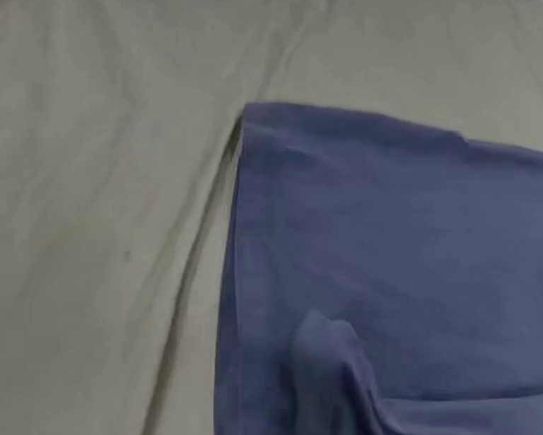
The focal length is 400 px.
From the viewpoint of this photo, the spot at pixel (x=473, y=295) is two hundred five millimetres away.
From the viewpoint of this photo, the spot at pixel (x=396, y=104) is three hundred seven millimetres away.
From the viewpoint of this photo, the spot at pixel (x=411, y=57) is three hundred sixty-two millimetres away.
